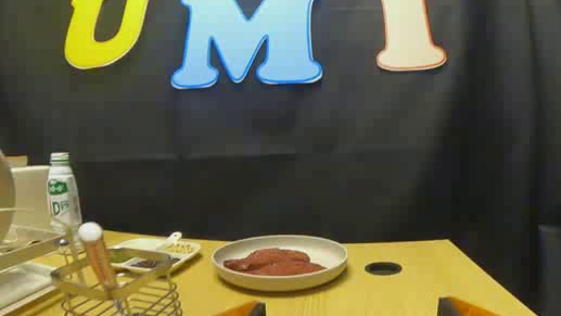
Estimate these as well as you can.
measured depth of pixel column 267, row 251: 54.2 centimetres
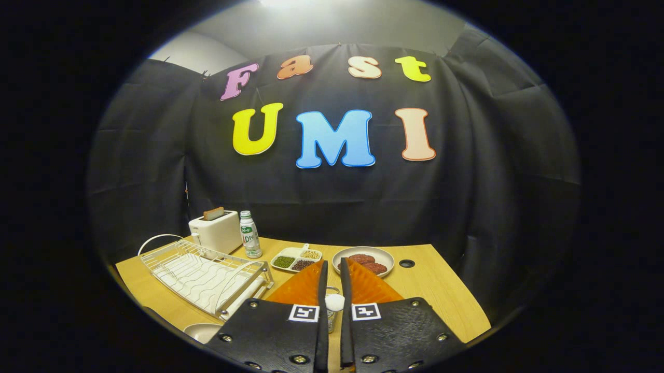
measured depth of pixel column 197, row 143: 78.5 centimetres
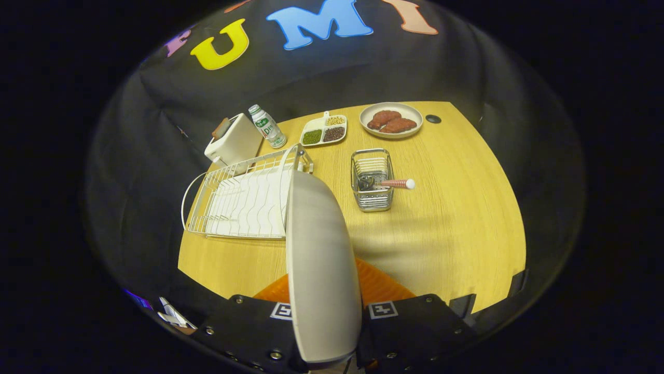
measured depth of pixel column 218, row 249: 40.5 centimetres
